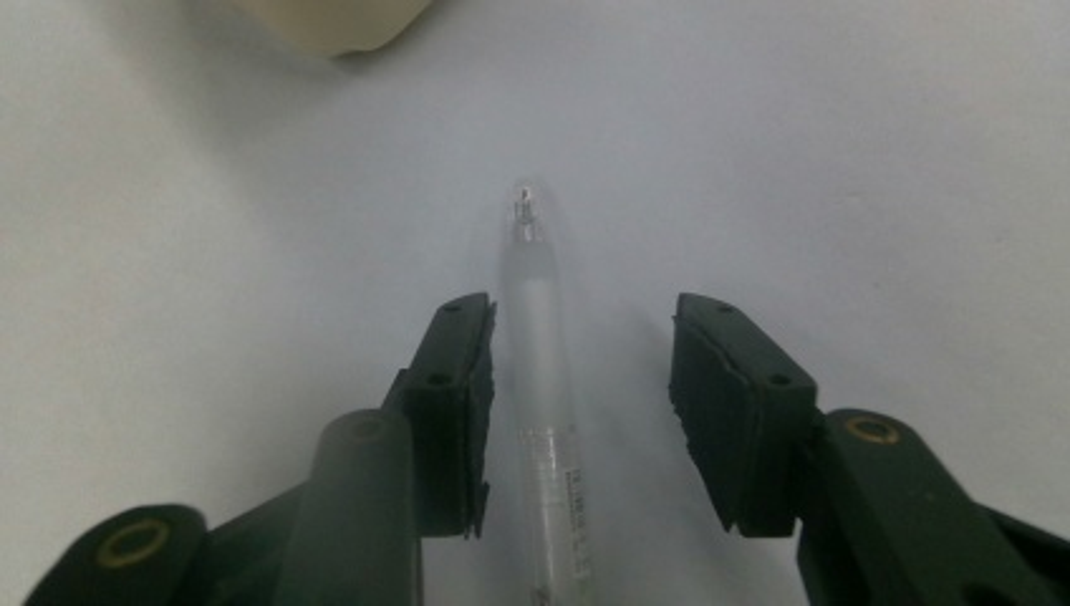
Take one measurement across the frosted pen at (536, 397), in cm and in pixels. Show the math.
True size ≈ 1.2 cm
Edges: (516, 400), (572, 394)
Size in the image = √((572 - 516)² + (400 - 394)²) = 56 px
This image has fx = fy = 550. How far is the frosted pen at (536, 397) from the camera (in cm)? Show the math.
Distance from the camera = focal length · true size / size in the image = 550 · 1.2 / 56 = 11.8 cm
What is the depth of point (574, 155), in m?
0.129
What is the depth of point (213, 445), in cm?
11.9
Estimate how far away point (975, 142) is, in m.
0.126
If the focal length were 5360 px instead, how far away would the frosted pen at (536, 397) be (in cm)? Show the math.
Distance from the camera = focal length · true size / size in the image = 5360 · 1.2 / 56 = 114.9 cm
